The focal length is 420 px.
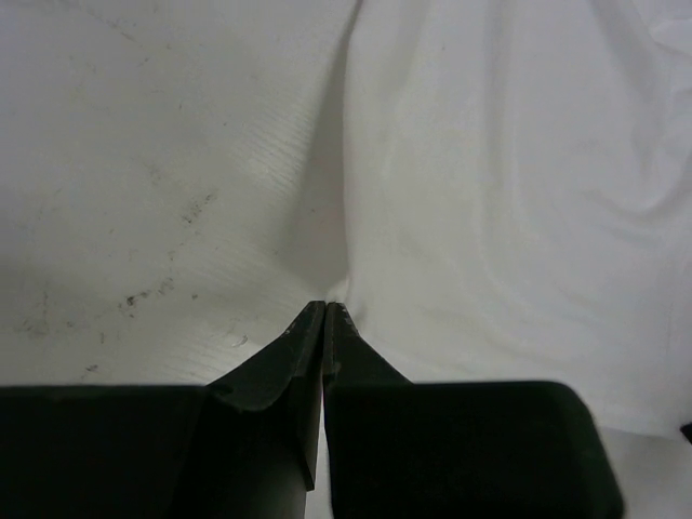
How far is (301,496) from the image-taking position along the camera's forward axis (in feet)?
0.236

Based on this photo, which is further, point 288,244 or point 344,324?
point 288,244

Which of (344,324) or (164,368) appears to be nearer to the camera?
(344,324)

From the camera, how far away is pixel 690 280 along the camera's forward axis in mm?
321

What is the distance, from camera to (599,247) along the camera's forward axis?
282 mm

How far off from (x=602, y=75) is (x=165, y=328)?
29.5cm

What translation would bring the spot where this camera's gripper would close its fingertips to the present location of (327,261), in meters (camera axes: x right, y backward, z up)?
(-0.001, -0.065, 0.019)

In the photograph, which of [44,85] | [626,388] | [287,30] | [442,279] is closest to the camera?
[44,85]

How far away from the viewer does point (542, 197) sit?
259 mm

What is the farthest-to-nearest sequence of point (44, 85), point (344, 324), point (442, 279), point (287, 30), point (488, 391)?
point (442, 279), point (287, 30), point (44, 85), point (344, 324), point (488, 391)

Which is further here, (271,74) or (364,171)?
(364,171)

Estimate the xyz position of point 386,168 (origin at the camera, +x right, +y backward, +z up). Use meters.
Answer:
(0.025, -0.219, 0.051)

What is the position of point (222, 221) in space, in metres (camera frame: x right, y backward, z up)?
(-0.053, -0.194, 0.020)

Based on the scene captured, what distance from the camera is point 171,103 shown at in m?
0.179

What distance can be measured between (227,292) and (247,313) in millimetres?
14

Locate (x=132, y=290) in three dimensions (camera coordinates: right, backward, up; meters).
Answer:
(-0.090, -0.184, -0.011)

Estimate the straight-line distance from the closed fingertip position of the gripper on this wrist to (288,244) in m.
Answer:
0.066

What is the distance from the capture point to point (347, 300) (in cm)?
22.1

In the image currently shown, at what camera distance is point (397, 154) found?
220 millimetres

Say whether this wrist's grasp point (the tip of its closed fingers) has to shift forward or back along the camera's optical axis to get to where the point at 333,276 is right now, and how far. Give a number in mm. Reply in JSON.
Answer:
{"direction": "forward", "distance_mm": 67}

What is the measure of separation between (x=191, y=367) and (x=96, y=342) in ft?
0.138

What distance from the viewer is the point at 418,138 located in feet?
0.732

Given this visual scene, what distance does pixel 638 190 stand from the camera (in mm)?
288

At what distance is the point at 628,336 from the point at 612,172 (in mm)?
121

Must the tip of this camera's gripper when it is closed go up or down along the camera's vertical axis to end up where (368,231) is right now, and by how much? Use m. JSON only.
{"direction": "up", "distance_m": 0.034}

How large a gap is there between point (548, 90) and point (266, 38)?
16.9cm

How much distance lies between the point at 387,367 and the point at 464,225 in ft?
0.567
